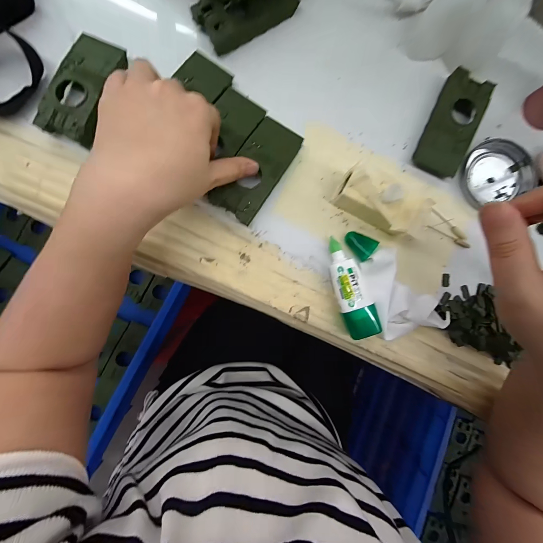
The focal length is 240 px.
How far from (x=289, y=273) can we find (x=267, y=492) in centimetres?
17.7

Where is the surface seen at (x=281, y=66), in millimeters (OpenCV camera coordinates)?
(11, -221, 260)

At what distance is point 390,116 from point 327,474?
36.1 cm

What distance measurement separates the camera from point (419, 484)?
528 mm

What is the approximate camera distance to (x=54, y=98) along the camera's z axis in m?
0.22

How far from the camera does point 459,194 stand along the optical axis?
0.27 metres

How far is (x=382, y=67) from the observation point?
0.862 ft

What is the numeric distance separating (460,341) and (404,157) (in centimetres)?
20.2

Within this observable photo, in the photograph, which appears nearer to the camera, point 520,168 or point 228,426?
point 228,426

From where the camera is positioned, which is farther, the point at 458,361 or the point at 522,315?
the point at 458,361

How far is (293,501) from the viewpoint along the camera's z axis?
7.19 inches

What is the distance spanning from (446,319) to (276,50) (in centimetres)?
33.4

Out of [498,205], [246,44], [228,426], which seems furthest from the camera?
[246,44]

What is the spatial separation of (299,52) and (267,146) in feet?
0.40

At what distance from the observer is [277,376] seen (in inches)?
15.65

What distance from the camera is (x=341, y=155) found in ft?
0.85

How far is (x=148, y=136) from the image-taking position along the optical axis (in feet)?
0.49

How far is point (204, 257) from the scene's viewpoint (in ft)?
0.80

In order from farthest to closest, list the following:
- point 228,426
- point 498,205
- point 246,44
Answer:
point 246,44 > point 228,426 > point 498,205

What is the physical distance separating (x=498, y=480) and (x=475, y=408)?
0.07m

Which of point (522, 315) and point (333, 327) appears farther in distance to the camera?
point (333, 327)

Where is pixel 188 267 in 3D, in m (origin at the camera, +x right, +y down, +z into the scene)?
(-0.083, -0.005, 0.243)

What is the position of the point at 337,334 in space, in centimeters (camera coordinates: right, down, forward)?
(6.8, 6.4, 25.0)
